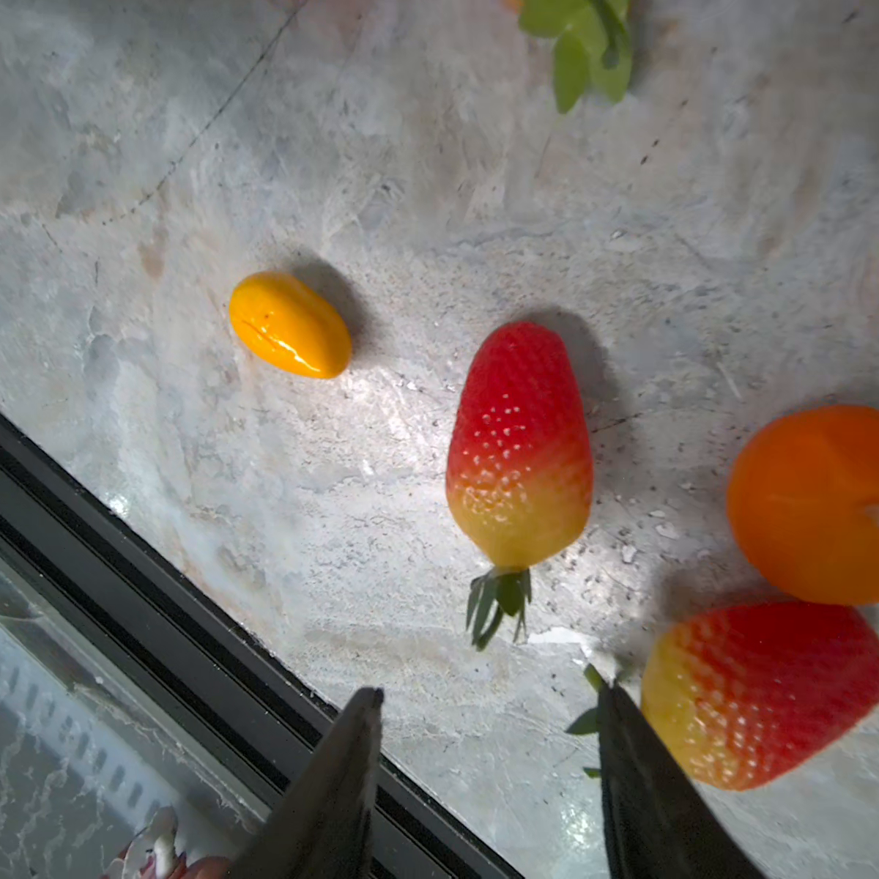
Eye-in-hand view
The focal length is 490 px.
[INFO] the strawberry near (x=518, y=455) side-to-side offset: right 1 cm
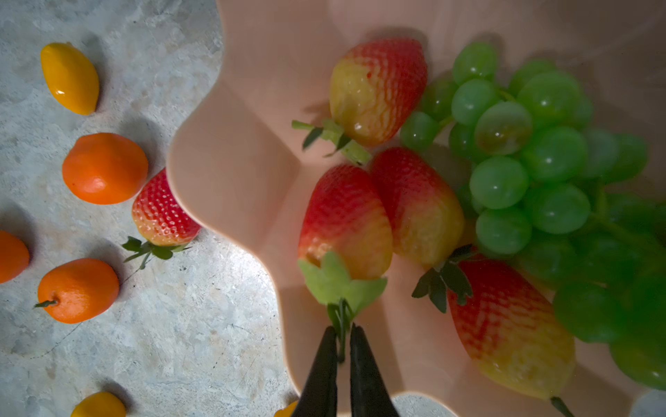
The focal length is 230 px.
[INFO] the red strawberry near (x=421, y=204) side-to-side offset: right 4 cm
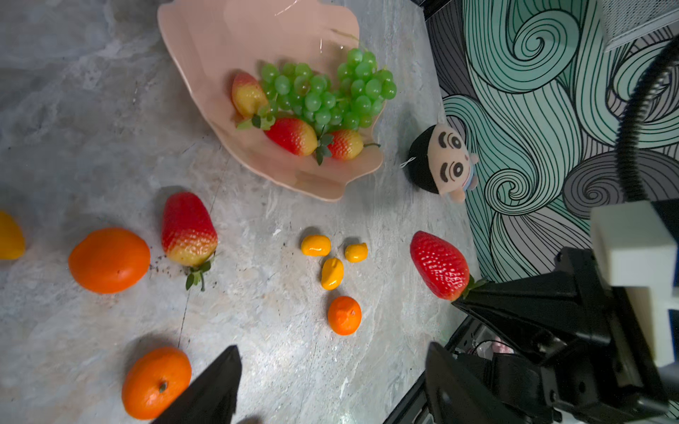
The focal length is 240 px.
[INFO] the red strawberry near (x=439, y=261) side-to-side offset: right 8 cm
